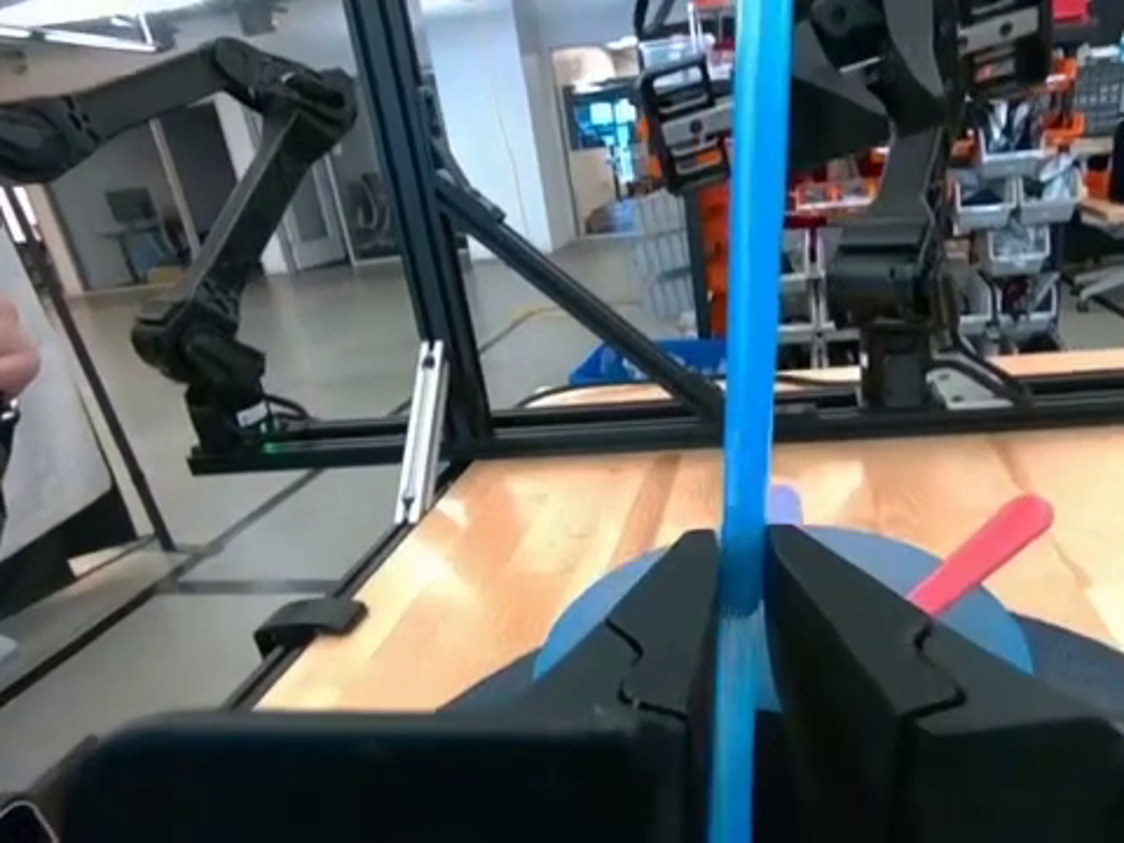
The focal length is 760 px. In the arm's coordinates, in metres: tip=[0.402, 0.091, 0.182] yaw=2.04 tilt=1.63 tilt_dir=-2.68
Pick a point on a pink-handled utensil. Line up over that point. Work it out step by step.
Pink-handled utensil: at (1017, 525)
Where the gripper would land: (736, 554)
Gap right in the picture ≈ 0.114 m
Gap up in the picture ≈ 0.169 m
Picture right, in the arm's axes = (cos(yaw), sin(yaw)) = (cos(2.04), sin(2.04)) = (-0.452, 0.892)
Picture up, in the arm's axes = (-sin(yaw), cos(yaw)) = (-0.892, -0.452)
Move = gap right × picture right + gap up × picture up = 0.114 × (-0.452, 0.892) + 0.169 × (-0.892, -0.452) = (-0.202, 0.025) m
New position = tip + move = (0.402, 0.091) + (-0.202, 0.025) = (0.200, 0.116) m
Distance to move = √((-0.202)² + 0.025²) = 0.204 m
Lined up to begin with (within 0.02 m)? 0.204 ≥ 0.02, so no
